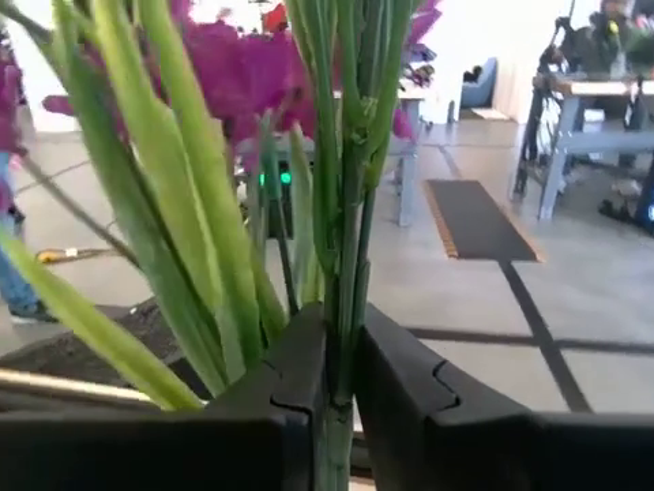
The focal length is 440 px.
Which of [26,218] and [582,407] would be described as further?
[26,218]

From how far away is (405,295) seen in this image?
216.9 centimetres

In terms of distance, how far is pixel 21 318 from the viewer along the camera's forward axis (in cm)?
193.7

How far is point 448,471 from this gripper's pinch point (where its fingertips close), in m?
0.056

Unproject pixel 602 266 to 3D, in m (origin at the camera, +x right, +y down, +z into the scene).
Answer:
(1.491, 0.115, 2.483)

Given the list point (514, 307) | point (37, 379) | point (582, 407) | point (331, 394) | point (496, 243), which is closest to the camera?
point (331, 394)

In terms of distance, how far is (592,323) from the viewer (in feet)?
6.493

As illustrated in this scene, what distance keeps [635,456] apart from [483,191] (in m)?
3.769

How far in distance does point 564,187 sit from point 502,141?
4.952 ft

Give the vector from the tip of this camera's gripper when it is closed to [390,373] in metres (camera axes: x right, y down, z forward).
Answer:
(0.007, 0.002, -0.035)

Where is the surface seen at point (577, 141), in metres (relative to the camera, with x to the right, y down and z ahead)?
(1.534, -0.643, 2.813)

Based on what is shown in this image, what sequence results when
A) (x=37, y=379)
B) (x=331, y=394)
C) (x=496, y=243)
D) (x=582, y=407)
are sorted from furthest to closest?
(x=496, y=243)
(x=582, y=407)
(x=37, y=379)
(x=331, y=394)

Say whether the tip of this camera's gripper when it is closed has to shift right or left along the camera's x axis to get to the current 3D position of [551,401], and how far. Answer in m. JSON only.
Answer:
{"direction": "right", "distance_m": 0.756}

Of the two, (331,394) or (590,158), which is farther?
(590,158)

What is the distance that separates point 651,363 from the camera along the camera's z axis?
174.7cm

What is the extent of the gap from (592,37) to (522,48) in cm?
170.1

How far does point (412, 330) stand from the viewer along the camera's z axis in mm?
1898

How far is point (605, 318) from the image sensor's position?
2015 mm

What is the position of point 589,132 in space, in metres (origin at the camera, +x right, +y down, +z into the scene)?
(1.598, -0.688, 2.796)

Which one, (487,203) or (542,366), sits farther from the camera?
(487,203)

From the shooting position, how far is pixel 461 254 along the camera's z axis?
8.475ft

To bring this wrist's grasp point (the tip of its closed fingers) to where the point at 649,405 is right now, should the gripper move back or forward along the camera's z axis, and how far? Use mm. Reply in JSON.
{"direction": "forward", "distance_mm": 1436}

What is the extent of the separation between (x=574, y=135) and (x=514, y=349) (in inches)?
66.27

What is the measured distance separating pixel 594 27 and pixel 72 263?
3465 millimetres

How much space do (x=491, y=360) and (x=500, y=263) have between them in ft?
2.844

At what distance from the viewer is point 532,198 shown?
3.448 m

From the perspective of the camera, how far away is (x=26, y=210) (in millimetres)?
3027
